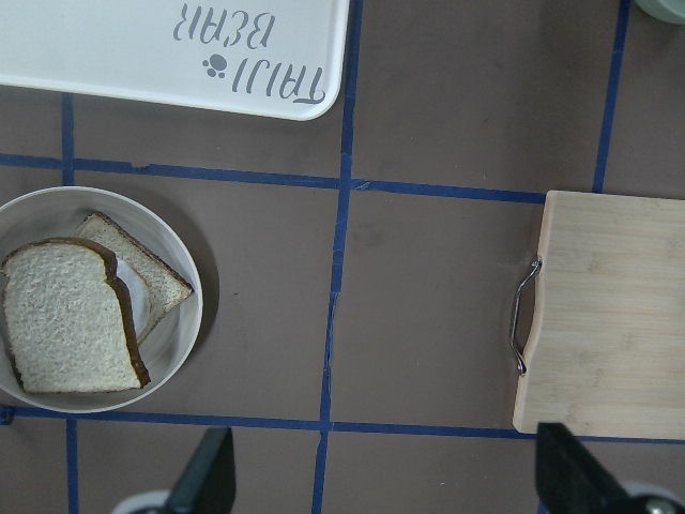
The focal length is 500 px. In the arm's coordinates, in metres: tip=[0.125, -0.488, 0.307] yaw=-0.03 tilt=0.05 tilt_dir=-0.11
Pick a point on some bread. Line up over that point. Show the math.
Bread: at (65, 299)
Going straight down, the gripper lands at: (340, 281)
Error right in the picture ≈ -0.228 m
Error up in the picture ≈ 0.000 m
Picture right, in the arm's axes = (cos(yaw), sin(yaw)) = (cos(-0.03), sin(-0.03)) = (1.000, -0.030)
Picture up, in the arm's axes = (-sin(yaw), cos(yaw)) = (0.030, 1.000)
Move = error right * picture right + error up * picture up = -0.228 * (1.000, -0.030) + 0.000 * (0.030, 1.000) = (-0.228, 0.007) m
Goal = tip + move = (0.125, -0.488) + (-0.228, 0.007) = (-0.103, -0.481) m
Length of the move = sqrt((-0.228)^2 + 0.007^2) = 0.228 m
Lined up before moving (within 0.02 m)? 0.228 >= 0.02, so no
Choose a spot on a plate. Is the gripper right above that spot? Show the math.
Plate: at (46, 213)
Going straight down, the gripper lands at: (340, 281)
Error right in the picture ≈ -0.261 m
Error up in the picture ≈ 0.070 m
Picture right, in the arm's axes = (cos(yaw), sin(yaw)) = (cos(-0.03), sin(-0.03)) = (1.000, -0.030)
Picture up, in the arm's axes = (-sin(yaw), cos(yaw)) = (0.030, 1.000)
Move = error right * picture right + error up * picture up = -0.261 * (1.000, -0.030) + 0.070 * (0.030, 1.000) = (-0.259, 0.078) m
Goal = tip + move = (0.125, -0.488) + (-0.259, 0.078) = (-0.134, -0.410) m
Length of the move = sqrt((-0.259)^2 + 0.078^2) = 0.270 m
Lined up (within 0.02 m)? 0.270 >= 0.02, so no
